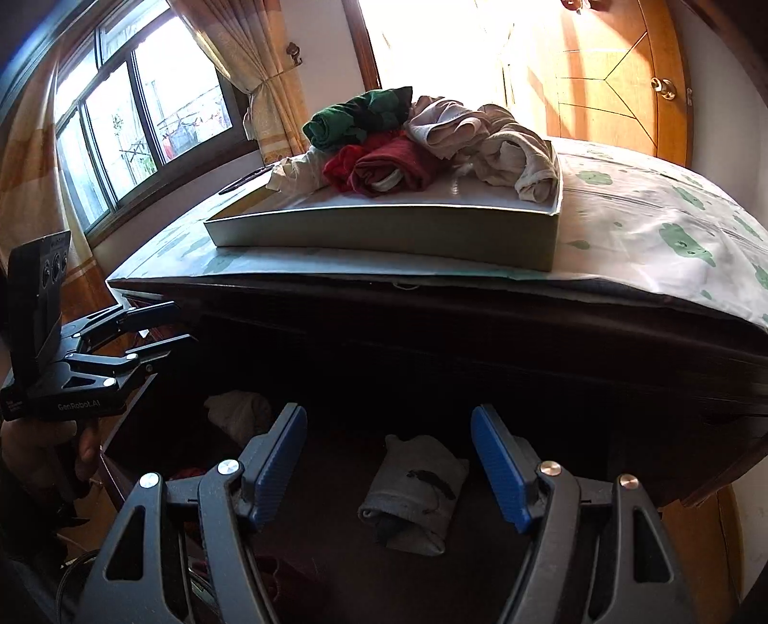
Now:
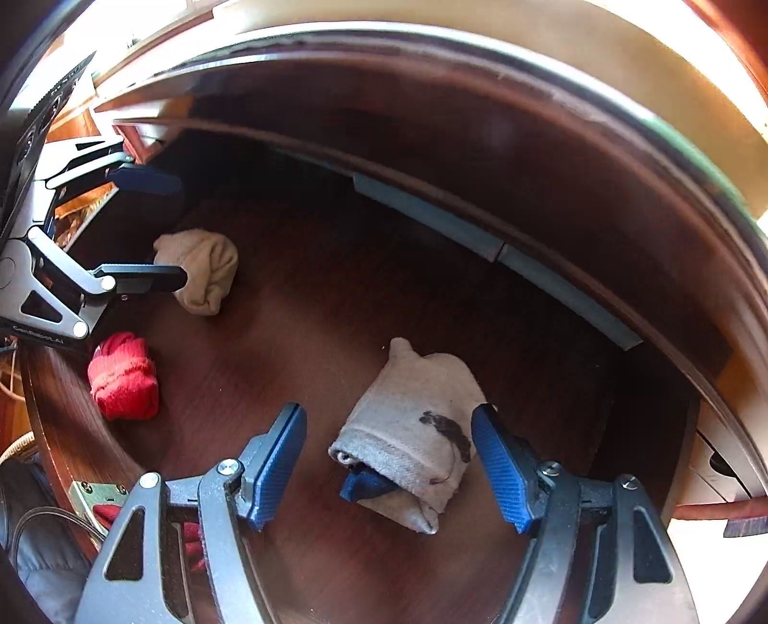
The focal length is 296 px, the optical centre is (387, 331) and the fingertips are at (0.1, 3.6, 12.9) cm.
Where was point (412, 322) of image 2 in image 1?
[397, 430]
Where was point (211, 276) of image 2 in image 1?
[252, 422]
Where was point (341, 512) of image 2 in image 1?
[372, 559]
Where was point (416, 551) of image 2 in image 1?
[430, 573]
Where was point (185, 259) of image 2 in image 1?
[234, 412]
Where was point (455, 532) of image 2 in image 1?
[457, 549]
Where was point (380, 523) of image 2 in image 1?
[399, 558]
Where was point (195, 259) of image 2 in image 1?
[238, 412]
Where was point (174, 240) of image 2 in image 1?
[221, 399]
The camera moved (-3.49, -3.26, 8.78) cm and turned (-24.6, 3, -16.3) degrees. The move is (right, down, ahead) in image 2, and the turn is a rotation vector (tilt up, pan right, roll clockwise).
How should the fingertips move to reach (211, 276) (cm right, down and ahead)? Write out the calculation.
In image 1: (252, 422)
Lens distortion: too large to triangulate
Depth by eye ≈ 17.7 cm
Right of the camera ≈ -12.2 cm
Down from the camera ≈ -3.8 cm
From the fingertips = (right, down, depth) - fingertips = (-12.2, -3.8, 17.7) - (0.1, 3.6, 12.9) = (-12.3, -7.4, 4.8) cm
Would closing now pinch that exact spot? no
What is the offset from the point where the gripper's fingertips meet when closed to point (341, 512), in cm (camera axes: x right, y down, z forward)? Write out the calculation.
In image 1: (372, 559)
Lens distortion: too large to triangulate
Depth by eye ≈ 15.6 cm
Right of the camera ≈ -2.9 cm
Down from the camera ≈ 11.2 cm
From the fingertips = (right, down, depth) - fingertips = (-2.9, 11.2, 15.6) - (0.1, 3.6, 12.9) = (-3.0, 7.6, 2.7) cm
Would closing now pinch that exact spot? no
